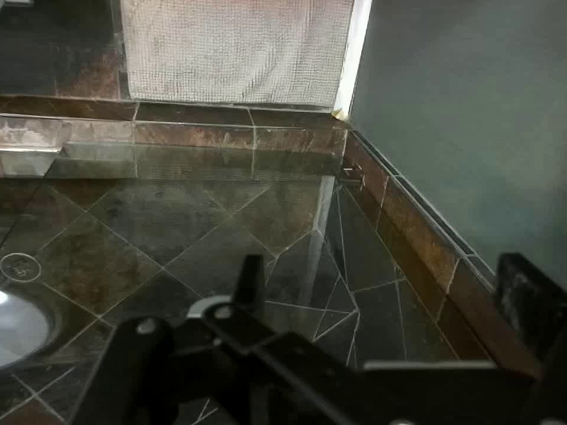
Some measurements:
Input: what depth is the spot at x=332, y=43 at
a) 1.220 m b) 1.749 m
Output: a)
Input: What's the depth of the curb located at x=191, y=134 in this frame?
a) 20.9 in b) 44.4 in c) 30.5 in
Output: b)
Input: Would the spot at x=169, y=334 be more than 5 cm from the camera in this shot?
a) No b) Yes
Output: b)
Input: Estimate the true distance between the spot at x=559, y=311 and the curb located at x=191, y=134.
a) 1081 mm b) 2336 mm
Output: a)
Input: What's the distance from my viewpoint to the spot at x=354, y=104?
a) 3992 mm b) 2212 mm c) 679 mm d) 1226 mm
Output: d)
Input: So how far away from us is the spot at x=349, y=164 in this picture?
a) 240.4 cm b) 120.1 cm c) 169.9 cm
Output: b)
